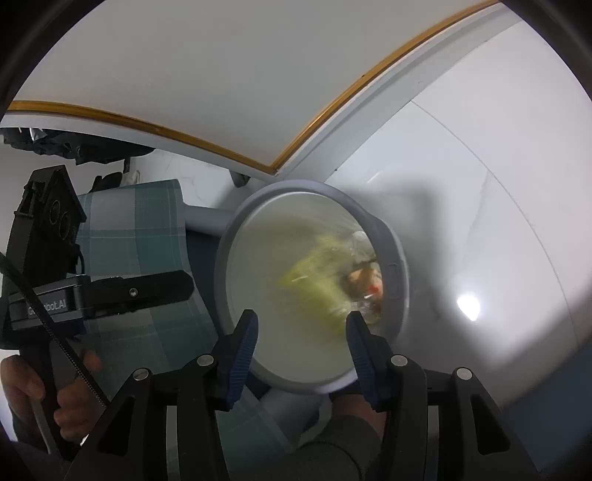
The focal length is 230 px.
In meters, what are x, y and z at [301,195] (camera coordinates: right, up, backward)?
(0.000, 0.056, -0.204)

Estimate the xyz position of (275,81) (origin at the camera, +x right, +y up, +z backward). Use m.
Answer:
(-0.029, 0.199, -0.202)

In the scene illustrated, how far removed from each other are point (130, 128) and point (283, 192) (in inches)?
7.15

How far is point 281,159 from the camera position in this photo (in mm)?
318

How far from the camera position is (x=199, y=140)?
225 millimetres

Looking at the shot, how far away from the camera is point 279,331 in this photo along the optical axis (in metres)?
0.263

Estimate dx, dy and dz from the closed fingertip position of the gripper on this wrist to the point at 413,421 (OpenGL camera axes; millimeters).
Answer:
(29, -7, 86)

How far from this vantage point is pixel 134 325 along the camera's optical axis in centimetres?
20.1

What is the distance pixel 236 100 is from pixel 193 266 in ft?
0.794

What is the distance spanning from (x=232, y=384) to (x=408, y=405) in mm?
58

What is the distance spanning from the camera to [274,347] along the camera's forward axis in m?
0.246

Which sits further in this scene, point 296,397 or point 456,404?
point 296,397

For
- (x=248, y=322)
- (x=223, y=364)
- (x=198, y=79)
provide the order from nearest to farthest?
(x=223, y=364) → (x=248, y=322) → (x=198, y=79)

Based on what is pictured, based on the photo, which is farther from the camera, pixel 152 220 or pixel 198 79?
pixel 152 220

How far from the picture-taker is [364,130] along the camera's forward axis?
1.080ft

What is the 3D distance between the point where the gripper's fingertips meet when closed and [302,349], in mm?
137

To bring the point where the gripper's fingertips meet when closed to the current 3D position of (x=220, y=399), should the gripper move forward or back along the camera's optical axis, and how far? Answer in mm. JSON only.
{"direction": "back", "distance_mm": 68}

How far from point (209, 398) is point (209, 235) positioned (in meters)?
0.349

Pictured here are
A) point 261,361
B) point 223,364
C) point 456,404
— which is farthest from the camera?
point 261,361

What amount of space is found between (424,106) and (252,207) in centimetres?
34.3

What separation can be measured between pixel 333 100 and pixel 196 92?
7.22 inches

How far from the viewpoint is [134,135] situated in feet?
0.547

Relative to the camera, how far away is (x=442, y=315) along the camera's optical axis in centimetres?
28.4

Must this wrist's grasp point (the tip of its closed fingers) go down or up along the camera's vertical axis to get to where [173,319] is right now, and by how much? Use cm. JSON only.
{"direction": "down", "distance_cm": 4.0}

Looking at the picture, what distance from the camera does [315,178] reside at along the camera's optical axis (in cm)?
39.2

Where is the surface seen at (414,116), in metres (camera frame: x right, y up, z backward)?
(0.192, 0.239, -0.300)

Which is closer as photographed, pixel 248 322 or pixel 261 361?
pixel 248 322
